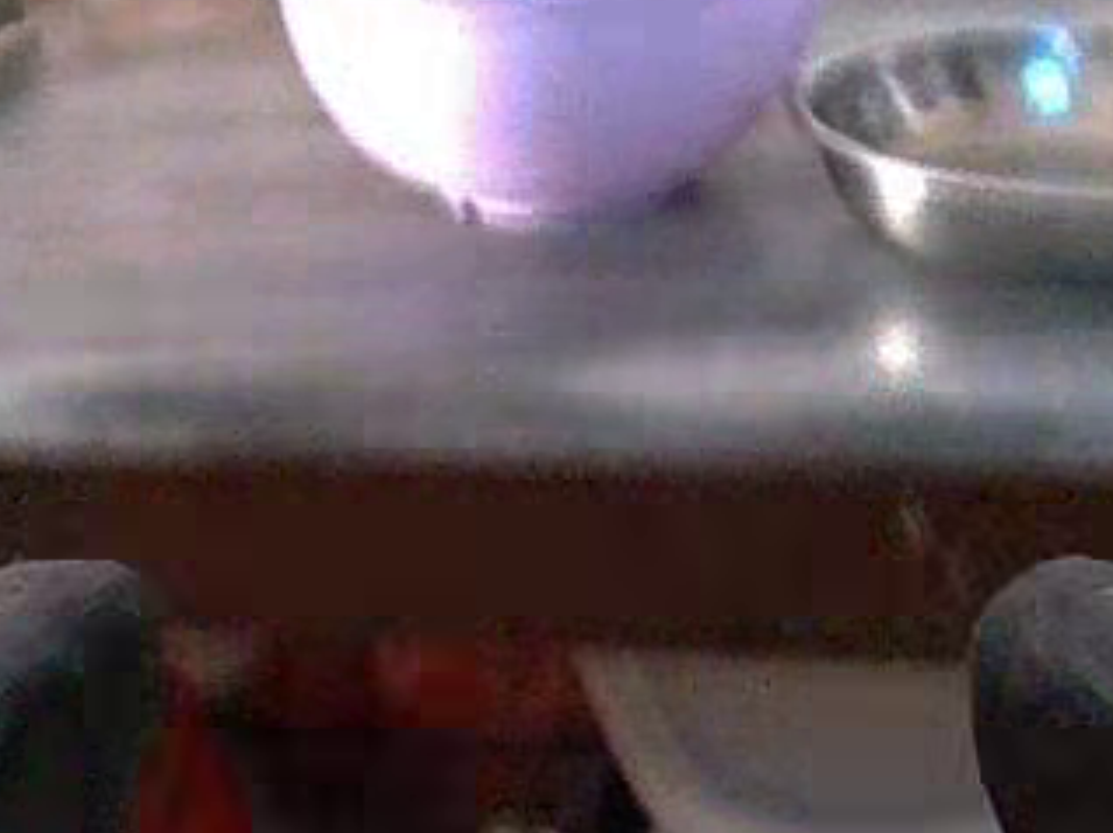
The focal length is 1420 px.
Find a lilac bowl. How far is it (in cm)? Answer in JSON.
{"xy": [551, 50], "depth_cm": 29.8}
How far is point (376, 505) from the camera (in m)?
0.305
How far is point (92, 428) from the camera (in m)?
0.304
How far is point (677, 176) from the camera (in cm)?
34.2
